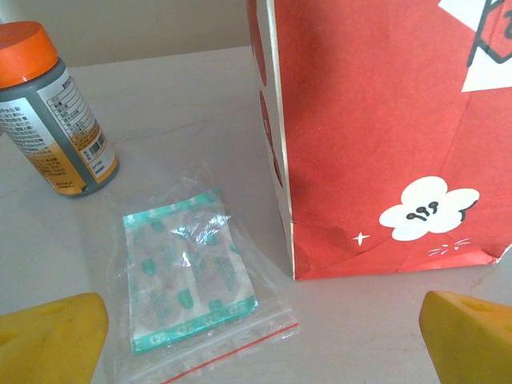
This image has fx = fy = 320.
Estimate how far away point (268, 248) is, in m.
0.190
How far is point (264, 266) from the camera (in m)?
0.181
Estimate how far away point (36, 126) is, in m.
0.191
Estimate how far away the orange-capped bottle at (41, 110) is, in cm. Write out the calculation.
Actual span ≈ 5.1 cm
Edge pixels: (4, 132), (78, 90)
Span in the image = √((78 − 4)² + (132 − 90)²) = 85 px
Depth = focal length × actual span / span in the image = 320 × 5.1 / 85 = 19.2 cm
